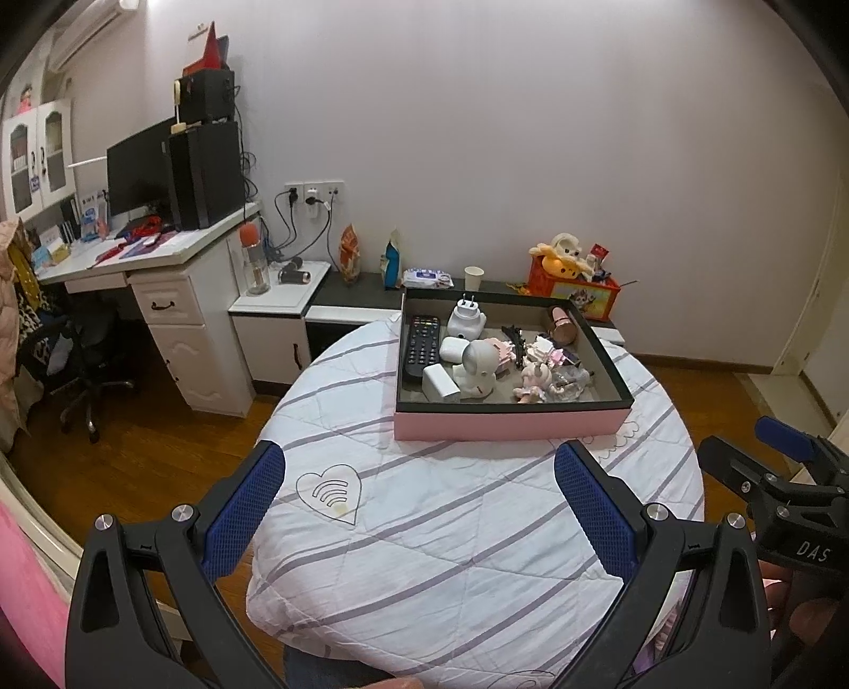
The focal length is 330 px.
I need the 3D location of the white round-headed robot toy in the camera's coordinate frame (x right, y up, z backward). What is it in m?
[0.069, -0.020, -0.361]
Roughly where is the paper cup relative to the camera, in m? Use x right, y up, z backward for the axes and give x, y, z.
[0.216, 0.270, -1.206]
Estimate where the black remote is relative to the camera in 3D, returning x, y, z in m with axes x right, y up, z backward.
[0.004, 0.005, -0.447]
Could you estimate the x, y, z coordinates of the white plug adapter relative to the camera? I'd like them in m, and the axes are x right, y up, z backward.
[0.070, 0.045, -0.458]
